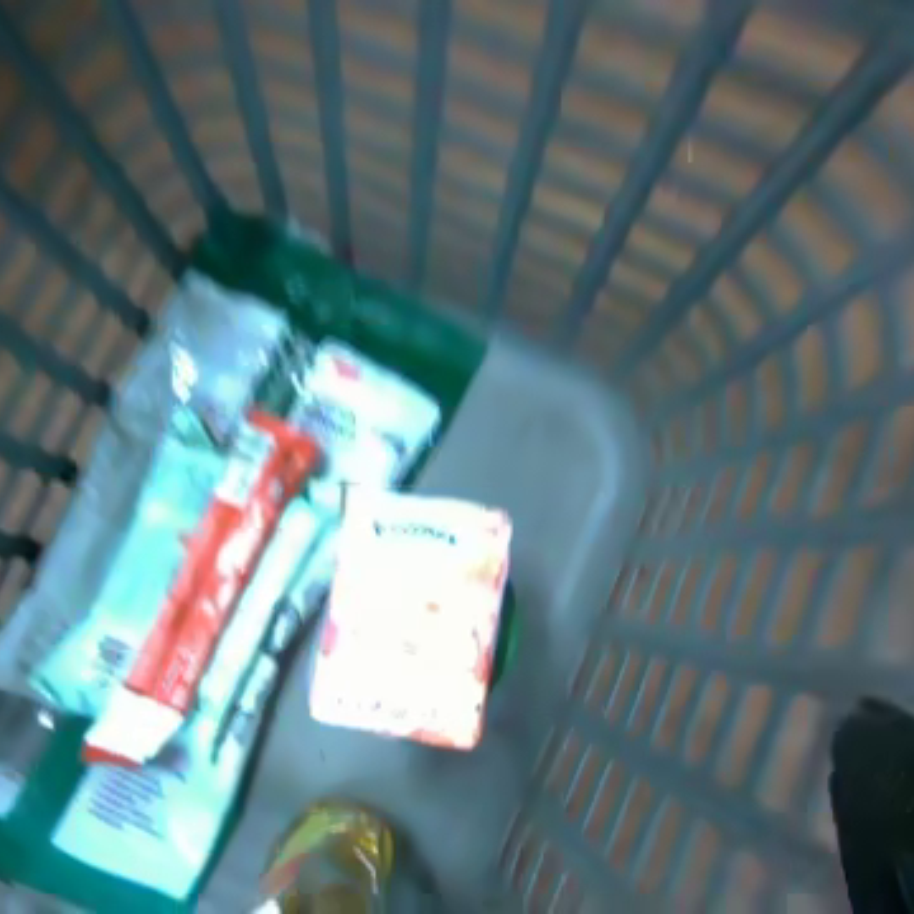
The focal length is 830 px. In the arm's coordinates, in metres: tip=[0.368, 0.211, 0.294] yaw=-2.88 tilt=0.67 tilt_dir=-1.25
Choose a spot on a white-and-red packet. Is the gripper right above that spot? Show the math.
White-and-red packet: pixel (407, 618)
Spot straight below the gripper: (423, 680)
Error right in the image ≈ -0.004 m
Error up in the image ≈ 0.019 m
Image right, in the arm's axes = (cos(yaw), sin(yaw)) = (cos(-2.88), sin(-2.88)) = (-0.966, -0.259)
Image up, in the arm's axes = (-sin(yaw), cos(yaw)) = (0.259, -0.966)
Move = error right * image right + error up * image up = -0.004 * (-0.966, -0.259) + 0.019 * (0.259, -0.966) = (0.009, -0.017) m
Target = tip + move = (0.368, 0.211) + (0.009, -0.017) = (0.377, 0.194) m
Length of the move = sqrt(0.009^2 + (-0.017)^2) = 0.019 m
Lined up (within 0.02 m)? 0.019 < 0.02, so yes
